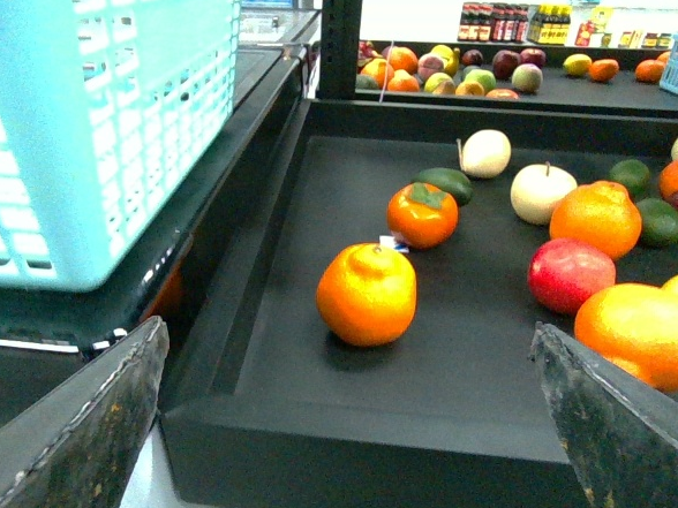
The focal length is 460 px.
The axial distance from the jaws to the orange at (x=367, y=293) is 10.3 in.
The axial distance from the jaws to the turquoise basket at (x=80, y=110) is 4.6 in.
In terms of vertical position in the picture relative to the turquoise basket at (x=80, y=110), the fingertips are further down.
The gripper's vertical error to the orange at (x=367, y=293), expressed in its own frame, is 7.1 in down.
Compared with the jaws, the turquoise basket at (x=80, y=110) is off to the left.
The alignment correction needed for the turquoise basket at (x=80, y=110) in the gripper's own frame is 4.1 in left and 0.8 in up.
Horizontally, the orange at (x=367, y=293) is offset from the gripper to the right.
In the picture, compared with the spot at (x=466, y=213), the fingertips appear lower.
